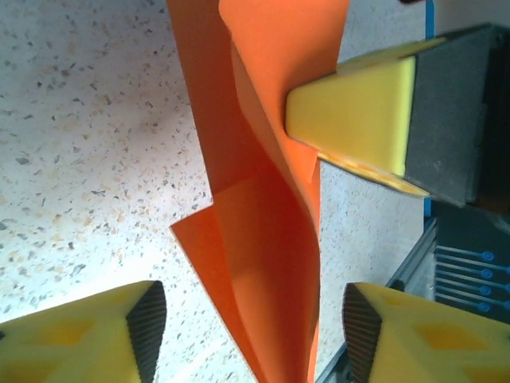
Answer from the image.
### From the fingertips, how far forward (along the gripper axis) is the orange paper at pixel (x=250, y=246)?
About 1.1 cm.

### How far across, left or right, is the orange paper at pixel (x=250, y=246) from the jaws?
Left by 0.1 cm.

